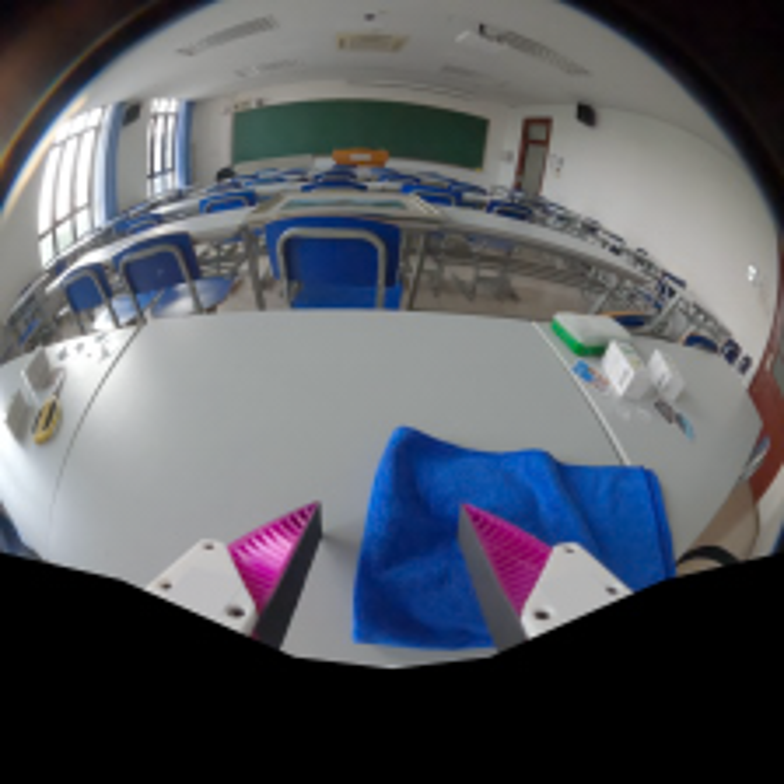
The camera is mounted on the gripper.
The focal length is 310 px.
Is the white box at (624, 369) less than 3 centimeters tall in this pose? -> no
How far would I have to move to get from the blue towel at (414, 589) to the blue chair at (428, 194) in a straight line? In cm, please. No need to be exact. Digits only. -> 193
